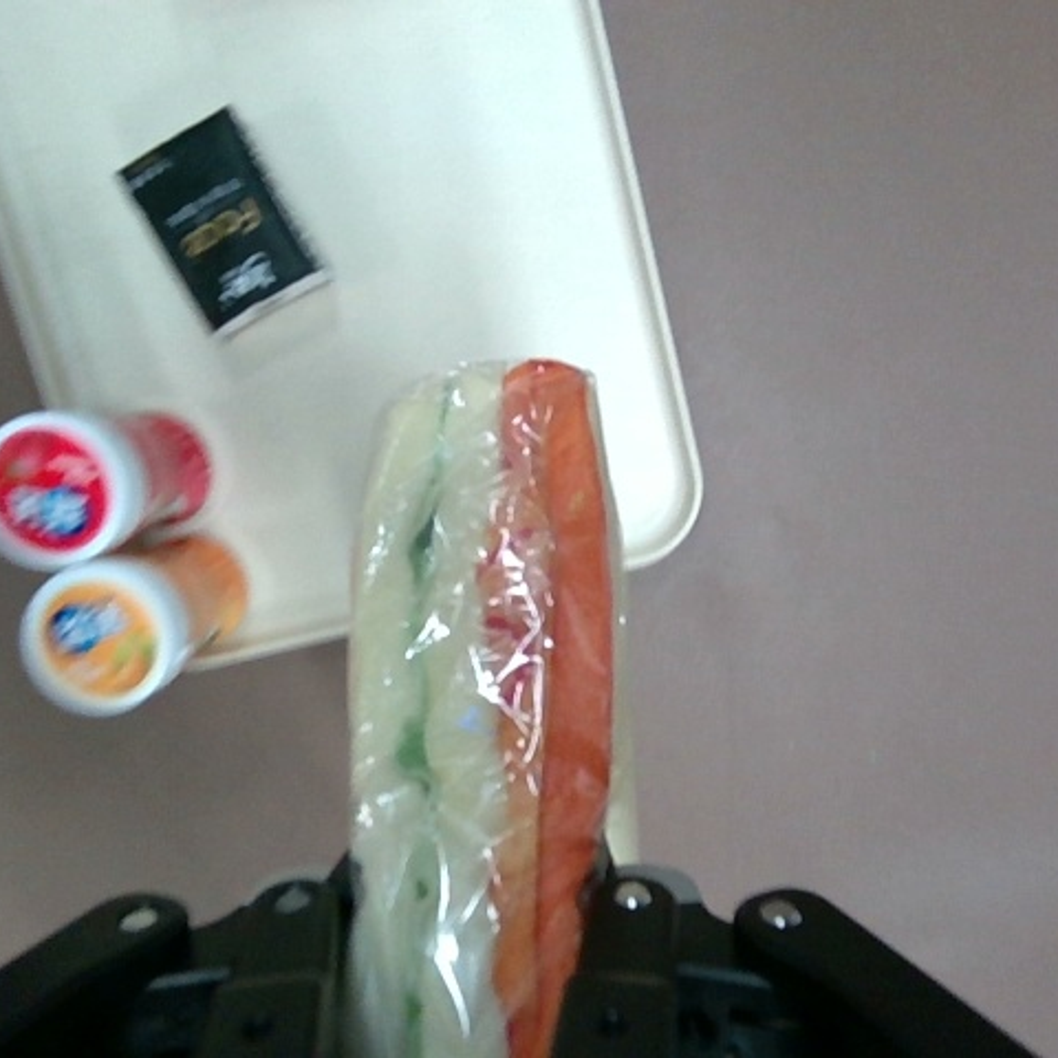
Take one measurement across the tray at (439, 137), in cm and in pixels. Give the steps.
Actual size ≈ 27.4 cm
Opposite edges: (24, 343), (637, 197)
Size in the image = sqrt((637 - 24)^2 + (343 - 197)^2) = 630 px
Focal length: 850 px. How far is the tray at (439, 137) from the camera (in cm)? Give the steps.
Depth = focal length * actual size / size in the image = 850 * 27.4 / 630 = 37.0 cm
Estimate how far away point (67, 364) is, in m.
0.370
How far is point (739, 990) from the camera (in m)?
0.098
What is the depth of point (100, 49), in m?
0.351
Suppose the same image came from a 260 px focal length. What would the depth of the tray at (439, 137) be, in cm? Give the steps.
Depth = focal length * actual size / size in the image = 260 * 27.4 / 630 = 11.3 cm
